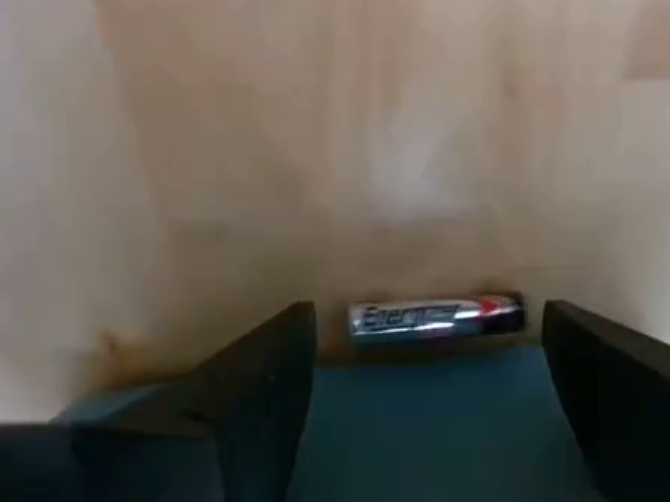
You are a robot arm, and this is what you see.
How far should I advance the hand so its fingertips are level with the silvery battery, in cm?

0.9 centimeters.

